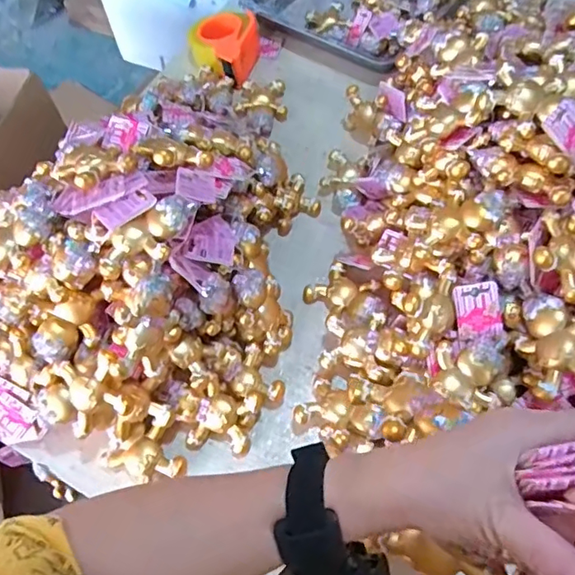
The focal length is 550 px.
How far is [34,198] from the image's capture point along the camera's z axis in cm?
62.3

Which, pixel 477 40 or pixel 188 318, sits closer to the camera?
pixel 188 318

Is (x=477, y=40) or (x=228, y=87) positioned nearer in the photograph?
(x=477, y=40)

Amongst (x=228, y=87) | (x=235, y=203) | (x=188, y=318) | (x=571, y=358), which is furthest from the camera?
(x=228, y=87)

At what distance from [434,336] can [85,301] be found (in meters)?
0.39

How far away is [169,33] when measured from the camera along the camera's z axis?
1229 millimetres

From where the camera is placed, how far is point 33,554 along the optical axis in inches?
10.90

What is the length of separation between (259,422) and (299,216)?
11.87 inches

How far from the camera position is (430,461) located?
293 mm

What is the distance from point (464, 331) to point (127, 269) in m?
0.37

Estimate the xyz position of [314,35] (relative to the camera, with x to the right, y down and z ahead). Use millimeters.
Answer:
(48, -442, 951)

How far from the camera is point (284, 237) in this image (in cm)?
78.3

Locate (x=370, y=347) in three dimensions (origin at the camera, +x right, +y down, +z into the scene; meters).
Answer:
(0.096, 0.070, 0.634)

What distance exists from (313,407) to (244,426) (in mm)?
83

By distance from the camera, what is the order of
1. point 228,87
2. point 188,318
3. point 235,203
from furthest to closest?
point 228,87, point 235,203, point 188,318

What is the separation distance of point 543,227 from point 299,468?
40.5 centimetres

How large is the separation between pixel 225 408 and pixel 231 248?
187 millimetres

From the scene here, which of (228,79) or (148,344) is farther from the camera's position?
(228,79)

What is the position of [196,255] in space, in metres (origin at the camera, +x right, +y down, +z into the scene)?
(-0.104, -0.037, 0.623)

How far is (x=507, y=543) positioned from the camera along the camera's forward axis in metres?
0.26

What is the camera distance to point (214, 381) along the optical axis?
639mm

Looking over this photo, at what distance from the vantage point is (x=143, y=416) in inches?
24.06

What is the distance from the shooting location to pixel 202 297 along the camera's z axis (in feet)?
1.95
